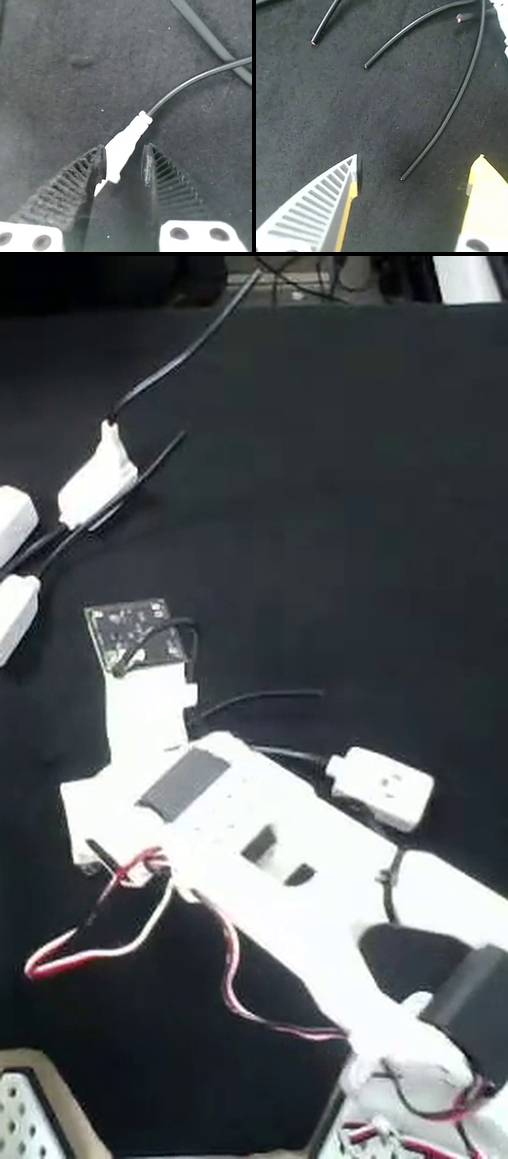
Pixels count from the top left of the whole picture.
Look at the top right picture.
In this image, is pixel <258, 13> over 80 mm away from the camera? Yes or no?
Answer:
Yes
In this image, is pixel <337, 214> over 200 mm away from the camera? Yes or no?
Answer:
No
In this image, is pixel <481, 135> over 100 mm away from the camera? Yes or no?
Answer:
Yes
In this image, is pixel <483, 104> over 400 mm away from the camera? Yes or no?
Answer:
No
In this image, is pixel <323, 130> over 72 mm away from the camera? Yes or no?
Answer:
Yes
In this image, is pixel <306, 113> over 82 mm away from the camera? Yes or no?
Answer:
Yes
